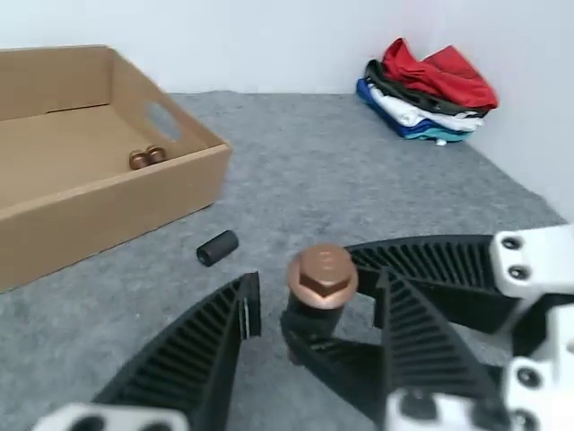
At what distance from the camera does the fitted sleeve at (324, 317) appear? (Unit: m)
That's 0.125 metres.
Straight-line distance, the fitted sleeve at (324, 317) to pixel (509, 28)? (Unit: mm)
Straight line: 679 millimetres.
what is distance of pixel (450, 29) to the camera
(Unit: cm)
It's about 70.5 centimetres away.
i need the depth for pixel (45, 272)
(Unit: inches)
Pixel (45, 272) sits about 10.9 inches away.
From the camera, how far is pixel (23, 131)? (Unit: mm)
It's roughly 377 millimetres from the lens.
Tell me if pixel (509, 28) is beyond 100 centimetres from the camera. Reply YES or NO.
NO.
